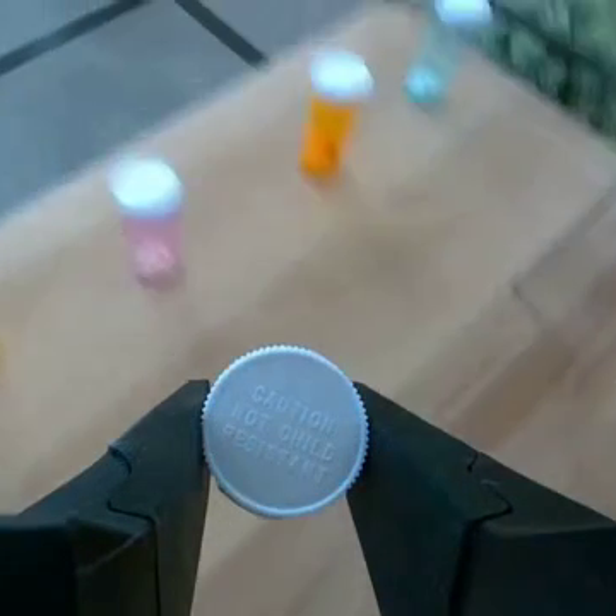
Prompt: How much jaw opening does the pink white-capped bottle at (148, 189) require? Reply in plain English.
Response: The estimated width of the pink white-capped bottle at (148, 189) is 24 mm.

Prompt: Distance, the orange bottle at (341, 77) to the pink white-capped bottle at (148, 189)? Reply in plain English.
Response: The pink white-capped bottle at (148, 189) lies at a distance from the orange bottle at (341, 77) of about 111 mm.

